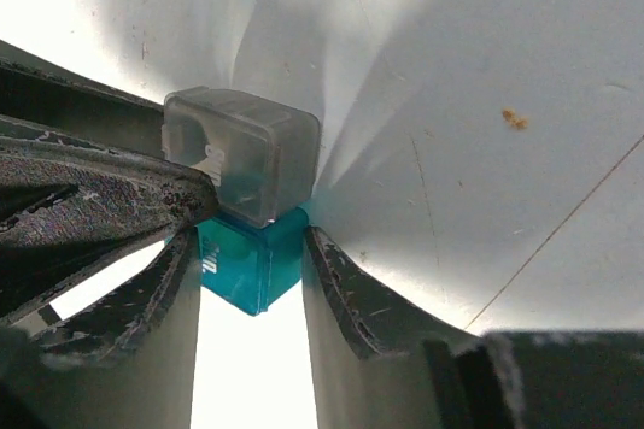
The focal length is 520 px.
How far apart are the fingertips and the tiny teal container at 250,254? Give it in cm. 1.3 centimeters.
